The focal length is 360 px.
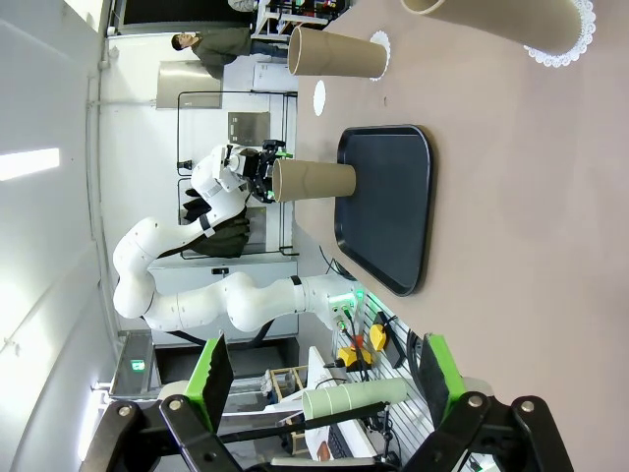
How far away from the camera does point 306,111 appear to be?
101.6 centimetres

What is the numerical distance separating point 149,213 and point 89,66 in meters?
1.976

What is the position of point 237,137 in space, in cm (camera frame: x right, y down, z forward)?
(-96.9, -137.6, 414.1)

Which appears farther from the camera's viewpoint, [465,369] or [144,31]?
[144,31]

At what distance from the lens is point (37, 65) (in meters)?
1.911

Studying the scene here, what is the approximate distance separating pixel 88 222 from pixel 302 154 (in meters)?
3.530

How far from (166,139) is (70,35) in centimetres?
177.1

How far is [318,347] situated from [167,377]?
250.2cm

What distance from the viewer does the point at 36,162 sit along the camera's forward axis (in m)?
2.154

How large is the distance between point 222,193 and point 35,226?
2353 millimetres

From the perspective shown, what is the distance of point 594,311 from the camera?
241 millimetres

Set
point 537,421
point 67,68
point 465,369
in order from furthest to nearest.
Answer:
point 67,68 → point 465,369 → point 537,421

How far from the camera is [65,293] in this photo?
2644 millimetres

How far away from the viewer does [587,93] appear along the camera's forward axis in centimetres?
22.5

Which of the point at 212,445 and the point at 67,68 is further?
the point at 67,68

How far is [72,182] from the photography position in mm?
2966

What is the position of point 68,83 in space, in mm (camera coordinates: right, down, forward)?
(-2408, -1616, 2583)

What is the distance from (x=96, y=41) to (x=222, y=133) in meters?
2.041

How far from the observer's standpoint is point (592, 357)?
238 mm

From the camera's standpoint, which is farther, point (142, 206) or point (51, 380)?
point (142, 206)

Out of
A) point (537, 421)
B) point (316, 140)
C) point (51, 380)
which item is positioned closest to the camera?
point (537, 421)

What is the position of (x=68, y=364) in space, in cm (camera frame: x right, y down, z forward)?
(-221.3, 102.0, 251.8)

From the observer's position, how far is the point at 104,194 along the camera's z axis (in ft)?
12.517
